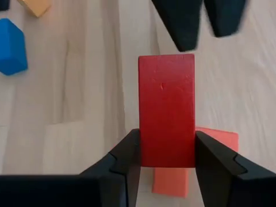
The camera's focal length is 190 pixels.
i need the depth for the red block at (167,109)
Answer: I'd estimate 9.7 centimeters.
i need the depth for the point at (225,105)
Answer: I'd estimate 19.2 centimeters.
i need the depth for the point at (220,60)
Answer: I'd estimate 20.9 centimeters.
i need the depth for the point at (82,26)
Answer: I'd estimate 25.5 centimeters.
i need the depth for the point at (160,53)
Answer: I'd estimate 22.4 centimeters.
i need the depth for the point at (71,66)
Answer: I'd estimate 23.8 centimeters.
